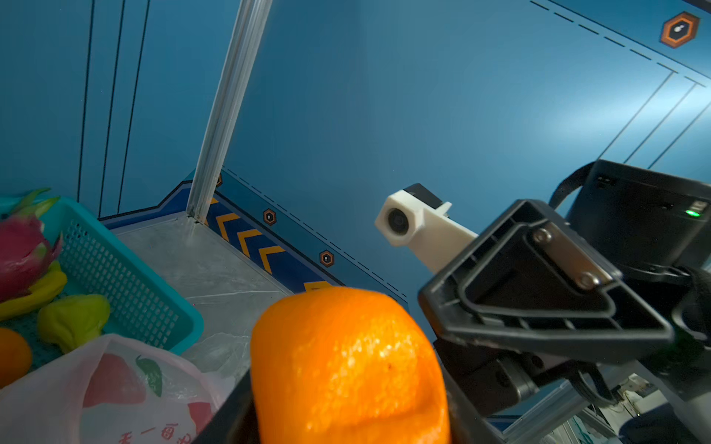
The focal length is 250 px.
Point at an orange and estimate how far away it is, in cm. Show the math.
Position in the image: (346, 373)
Edge pixels: (251, 365), (439, 365)
Apparent size = 439 - 251 = 188 px
Physical size ~ 5.2 cm
Depth = focal length * physical size / apparent size = 250 * 5.2 / 188 = 6.9 cm
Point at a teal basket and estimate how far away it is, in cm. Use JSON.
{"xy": [152, 316], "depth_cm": 38.9}
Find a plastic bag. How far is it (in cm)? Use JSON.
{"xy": [122, 392], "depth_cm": 20.5}
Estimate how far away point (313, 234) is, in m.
0.672
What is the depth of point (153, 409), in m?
0.212
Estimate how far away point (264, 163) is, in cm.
66.9
